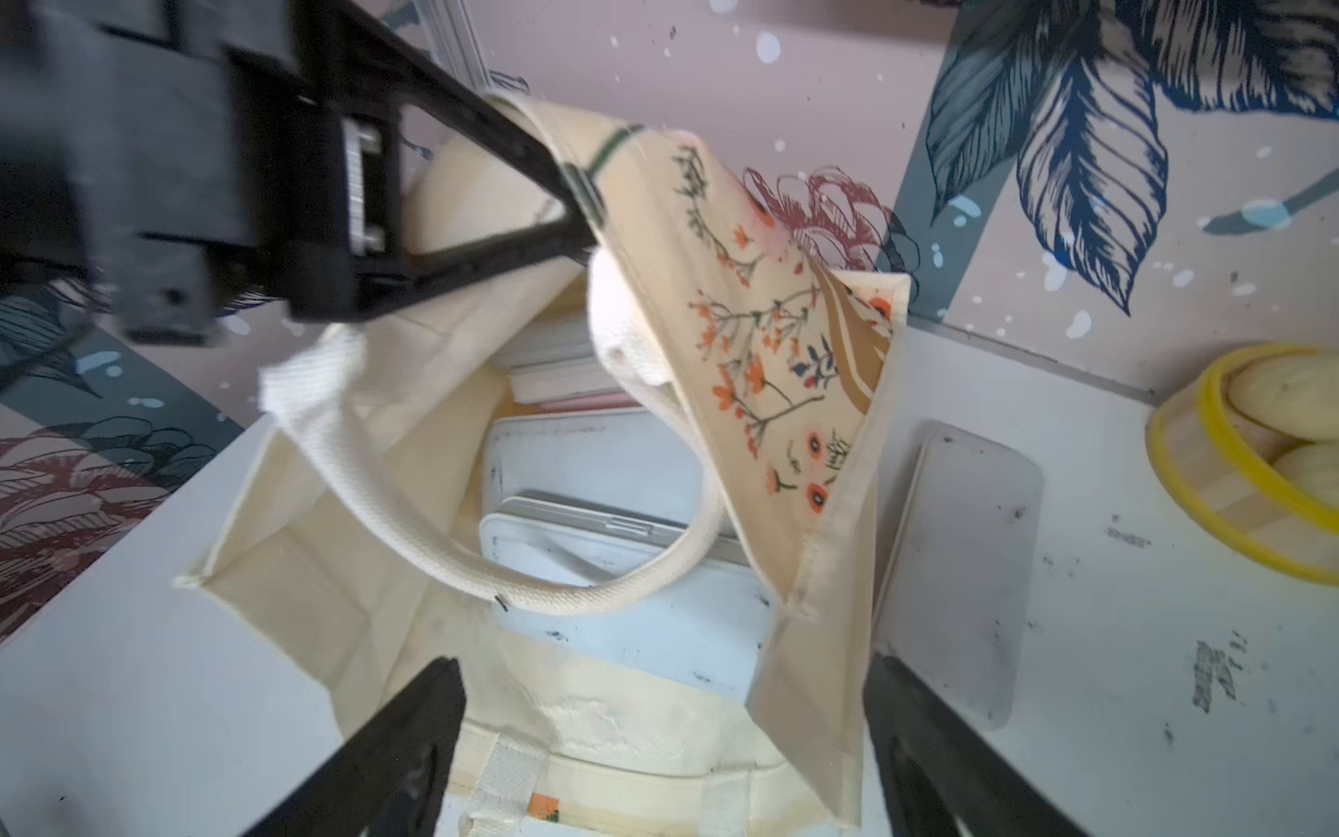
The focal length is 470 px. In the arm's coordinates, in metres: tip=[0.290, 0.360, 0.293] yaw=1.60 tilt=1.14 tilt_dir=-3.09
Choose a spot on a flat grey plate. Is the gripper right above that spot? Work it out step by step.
Flat grey plate: pixel (957, 564)
Where the gripper would land: (685, 773)
Offset right in the picture ≈ 0.199 m
Offset up in the picture ≈ 0.113 m
Picture right, in the arm's axes = (cos(yaw), sin(yaw)) = (cos(1.60), sin(1.60)) = (-0.029, 1.000)
Picture up, in the arm's axes = (-sin(yaw), cos(yaw)) = (-1.000, -0.029)
Move = offset right * picture right + offset up * picture up = 0.199 * (-0.029, 1.000) + 0.113 * (-1.000, -0.029) = (-0.119, 0.196) m
Goal = tip + move = (0.290, 0.360) + (-0.119, 0.196) = (0.171, 0.556) m
Distance to move = sqrt((-0.119)^2 + 0.196^2) = 0.229 m
Lined up (within 0.02 m)? 0.229 >= 0.02, so no
